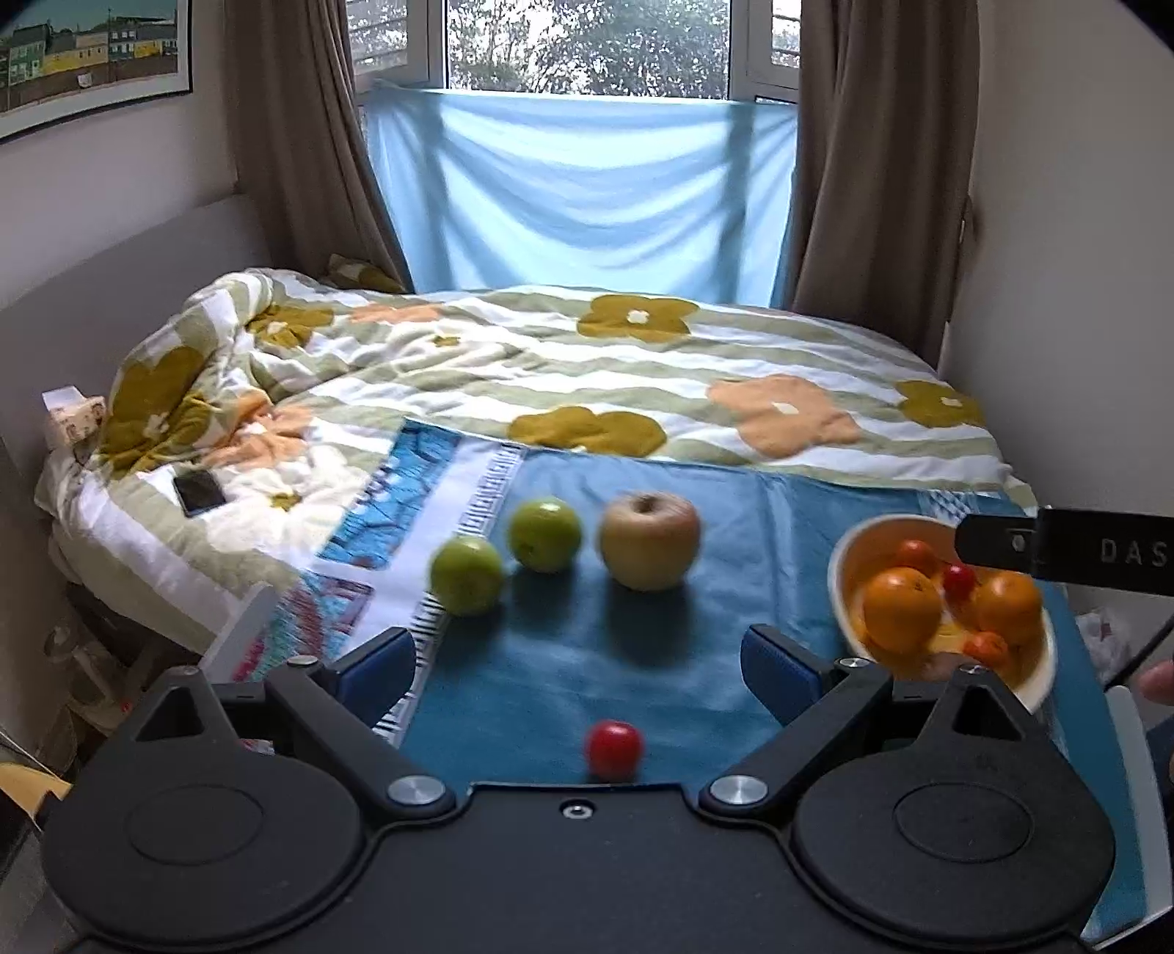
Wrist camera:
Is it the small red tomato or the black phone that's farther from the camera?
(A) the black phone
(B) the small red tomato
(A) the black phone

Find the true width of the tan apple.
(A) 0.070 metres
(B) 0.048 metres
(A) 0.070 metres

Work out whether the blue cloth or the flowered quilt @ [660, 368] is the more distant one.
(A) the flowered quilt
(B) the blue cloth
(A) the flowered quilt

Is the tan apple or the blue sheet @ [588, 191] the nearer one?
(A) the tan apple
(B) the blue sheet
(A) the tan apple

